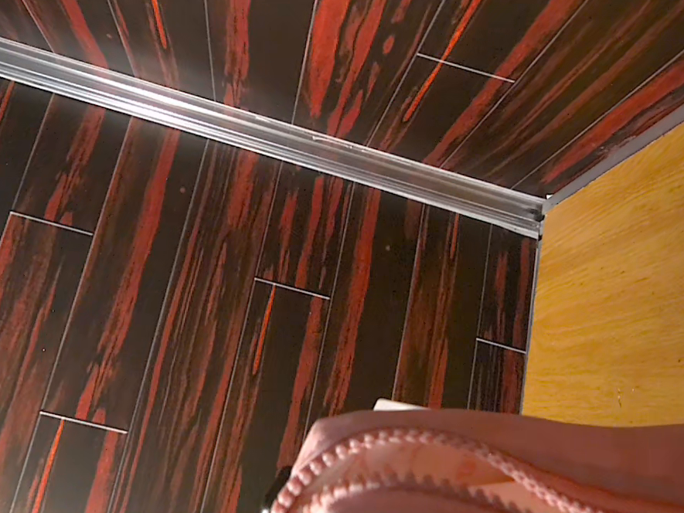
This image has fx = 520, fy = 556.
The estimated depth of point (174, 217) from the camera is seven hundred twenty-five millimetres.
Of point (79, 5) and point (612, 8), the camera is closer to point (612, 8).
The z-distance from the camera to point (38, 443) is six hundred six millimetres.
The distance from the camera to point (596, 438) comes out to one hundred forty millimetres.
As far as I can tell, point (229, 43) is six hundred twenty-one millimetres from the camera.
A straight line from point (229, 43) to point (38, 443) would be five hundred fourteen millimetres long.
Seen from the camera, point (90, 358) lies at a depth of six hundred forty-seven millimetres.
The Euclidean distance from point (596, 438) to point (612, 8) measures four hundred fifty-five millimetres.
